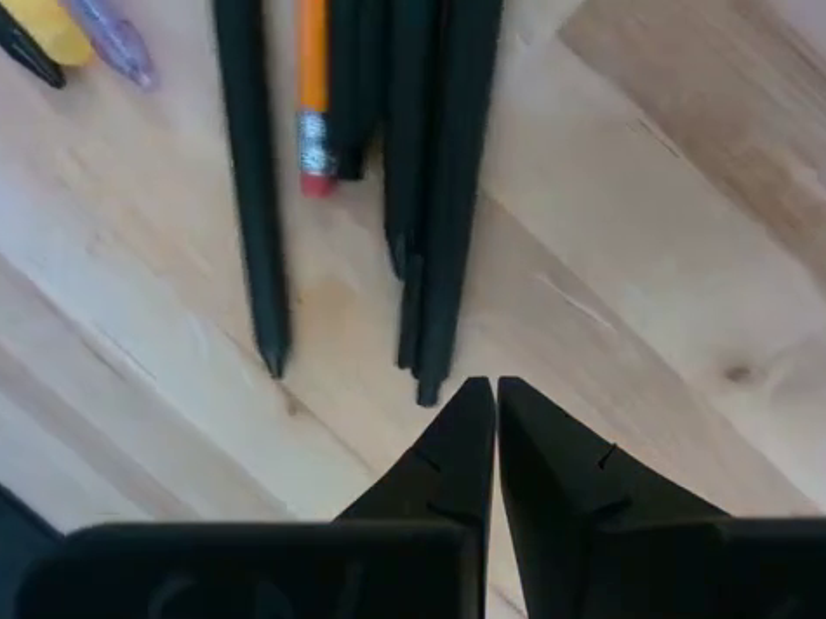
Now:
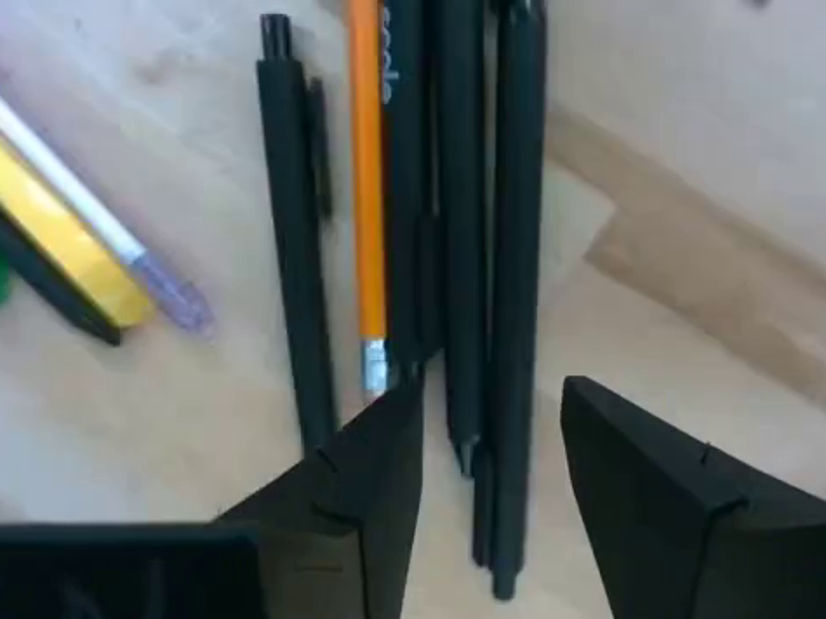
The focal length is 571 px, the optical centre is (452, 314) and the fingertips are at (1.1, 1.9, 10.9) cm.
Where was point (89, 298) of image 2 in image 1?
[23, 25]
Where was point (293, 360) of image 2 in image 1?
[230, 124]
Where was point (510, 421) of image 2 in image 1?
[445, 227]
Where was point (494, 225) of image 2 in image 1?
out of view
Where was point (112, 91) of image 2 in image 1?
out of view
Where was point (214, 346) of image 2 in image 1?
[154, 97]
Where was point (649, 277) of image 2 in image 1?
[629, 67]
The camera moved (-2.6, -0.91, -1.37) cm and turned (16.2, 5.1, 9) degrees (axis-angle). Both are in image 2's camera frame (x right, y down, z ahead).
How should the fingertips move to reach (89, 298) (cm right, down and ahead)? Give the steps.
Same point in image 1: (23, 25)
Lens distortion: small
Corrected for the turn = (23, 25) rotated by (-16.2, -5.1, -9) degrees = (-50, 264)
Shift in x = -50 - 89 = -139 px
Pixels from centre = -50 - 452 = -502 px
Depth = (focal length * move right - pixels from centre * move ahead) / shift = (571 * (-2.6) - (-502) * (-1.37)) / (-139) = (-1484.6 - 687.74) / (-139) = -2172.34 / (-139) = 15.6 cm
Right of the camera = (x - centre x) * depth / focal length = (89 - 452) * 15.6 / 571 = -9.9 cm
Down from the camera = (y - centre y) * depth / focal length = (298 - 314) * 15.6 / 571 = -0.4 cm
From the fingertips = (right, down, depth) - fingertips = (-9.9, -0.4, 15.6) - (1.1, 1.9, 10.9) = (-11.0, -2.3, 4.7) cm
Between the fingers? no
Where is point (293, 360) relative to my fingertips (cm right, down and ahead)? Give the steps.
Same point in image 1: (230, 124)
Lens distortion: small
Corrected for the turn = (230, 124) rotated by (-16.2, -5.1, -9) degrees = (166, 328)
Shift in x = 166 - 293 = -127 px
Pixels from centre = 166 - 452 = -286 px
Depth = (focal length * move right - pixels from centre * move ahead) / shift = (571 * (-2.6) - (-286) * (-1.37)) / (-127) = (-1484.6 - 391.82) / (-127) = -1876.42 / (-127) = 14.8 cm
Right of the camera = (x - centre x) * depth / focal length = (293 - 452) * 14.8 / 571 = -4.1 cm
Down from the camera = (y - centre y) * depth / focal length = (360 - 314) * 14.8 / 571 = 1.2 cm
From the fingertips = (right, down, depth) - fingertips = (-4.1, 1.2, 14.8) - (1.1, 1.9, 10.9) = (-5.2, -0.7, 3.9) cm
Between the fingers? no
